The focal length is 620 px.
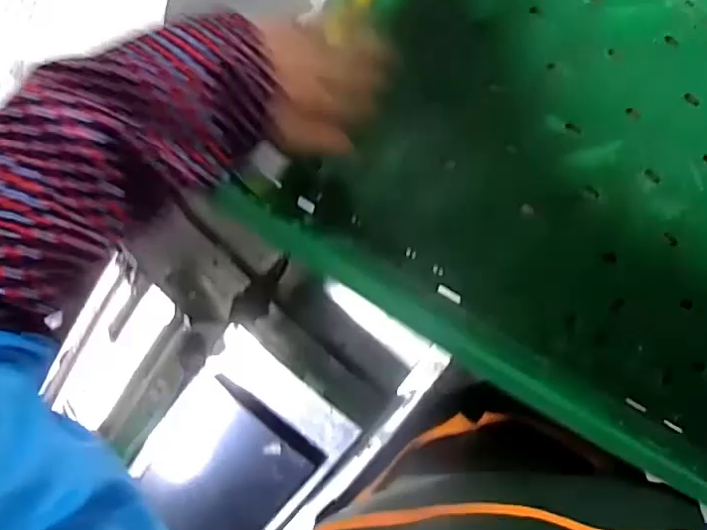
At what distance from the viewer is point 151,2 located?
0.663m

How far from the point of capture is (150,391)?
0.535m

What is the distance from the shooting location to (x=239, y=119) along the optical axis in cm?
34.5

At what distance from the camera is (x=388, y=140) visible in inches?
22.28

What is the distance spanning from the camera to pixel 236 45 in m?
0.324
